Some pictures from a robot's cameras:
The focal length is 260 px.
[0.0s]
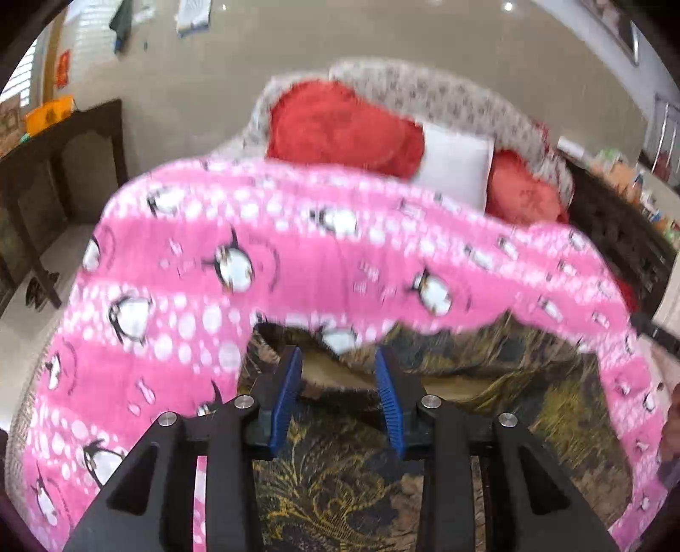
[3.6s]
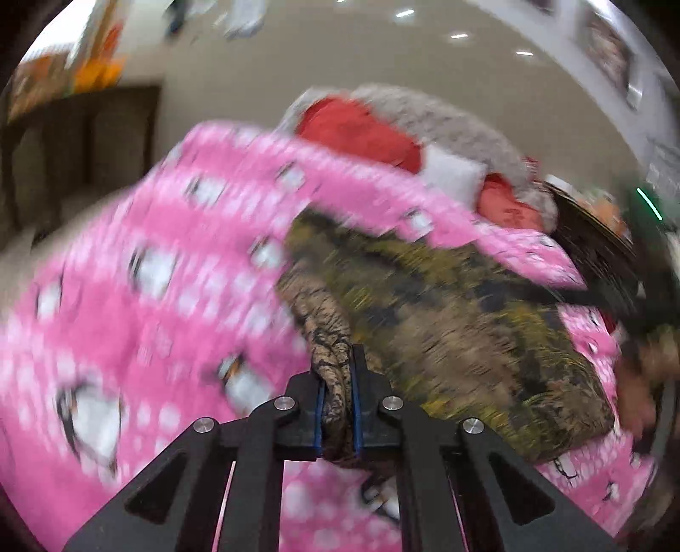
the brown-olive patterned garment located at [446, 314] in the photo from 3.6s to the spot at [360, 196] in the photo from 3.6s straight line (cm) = 20
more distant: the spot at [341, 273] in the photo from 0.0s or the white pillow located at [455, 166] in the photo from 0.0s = white pillow located at [455, 166] in the photo from 0.0s
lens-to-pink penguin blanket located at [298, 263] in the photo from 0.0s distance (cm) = 24
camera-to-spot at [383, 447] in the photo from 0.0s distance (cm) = 16
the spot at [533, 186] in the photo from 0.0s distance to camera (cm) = 70
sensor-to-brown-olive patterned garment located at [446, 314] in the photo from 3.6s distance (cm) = 25
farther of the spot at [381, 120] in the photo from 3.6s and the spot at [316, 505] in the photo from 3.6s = spot at [381, 120] in the photo from 3.6s
